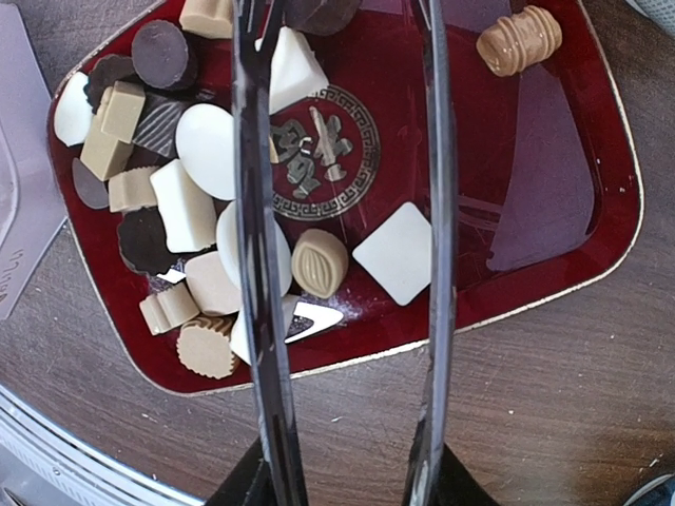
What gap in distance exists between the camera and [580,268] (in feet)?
0.390

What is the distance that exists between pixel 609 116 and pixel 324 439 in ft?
0.651

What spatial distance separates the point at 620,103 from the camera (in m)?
0.096

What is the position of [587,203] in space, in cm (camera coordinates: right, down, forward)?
(10.2, -1.9, 12.4)

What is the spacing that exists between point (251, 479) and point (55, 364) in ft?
0.769

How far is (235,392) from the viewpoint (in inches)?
6.73

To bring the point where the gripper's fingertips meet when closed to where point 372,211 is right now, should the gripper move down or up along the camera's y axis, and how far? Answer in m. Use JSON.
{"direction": "up", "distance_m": 0.069}

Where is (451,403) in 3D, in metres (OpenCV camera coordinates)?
(0.052, 0.074, 0.156)

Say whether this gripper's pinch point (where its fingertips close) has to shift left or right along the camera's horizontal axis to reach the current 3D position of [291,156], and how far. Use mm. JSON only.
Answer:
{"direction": "left", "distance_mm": 22}

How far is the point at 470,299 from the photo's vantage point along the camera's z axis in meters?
0.133

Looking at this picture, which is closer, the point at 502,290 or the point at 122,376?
the point at 502,290

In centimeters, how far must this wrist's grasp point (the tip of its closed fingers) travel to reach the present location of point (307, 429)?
9.0

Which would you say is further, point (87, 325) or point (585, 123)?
point (87, 325)

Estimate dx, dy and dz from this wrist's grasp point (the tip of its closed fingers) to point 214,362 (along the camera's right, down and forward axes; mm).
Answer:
(-57, -6, 50)

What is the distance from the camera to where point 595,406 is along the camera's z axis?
147 mm

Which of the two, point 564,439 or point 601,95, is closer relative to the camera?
point 601,95

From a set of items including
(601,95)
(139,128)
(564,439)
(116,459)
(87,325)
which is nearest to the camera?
(601,95)

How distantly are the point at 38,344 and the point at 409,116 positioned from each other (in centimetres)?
28.6

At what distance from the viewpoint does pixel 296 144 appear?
13.4 cm

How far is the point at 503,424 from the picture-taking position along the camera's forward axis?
0.511ft

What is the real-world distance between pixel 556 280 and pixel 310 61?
12.2 centimetres

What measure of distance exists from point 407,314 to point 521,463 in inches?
4.84

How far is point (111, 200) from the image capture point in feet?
0.422

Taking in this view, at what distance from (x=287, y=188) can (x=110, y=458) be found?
261 mm

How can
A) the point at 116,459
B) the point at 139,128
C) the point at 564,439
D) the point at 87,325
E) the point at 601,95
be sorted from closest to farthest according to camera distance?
the point at 601,95, the point at 139,128, the point at 564,439, the point at 87,325, the point at 116,459

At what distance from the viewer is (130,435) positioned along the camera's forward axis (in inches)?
7.75

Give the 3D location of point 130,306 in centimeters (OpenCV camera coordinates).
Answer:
(-10.5, 2.8, 15.5)
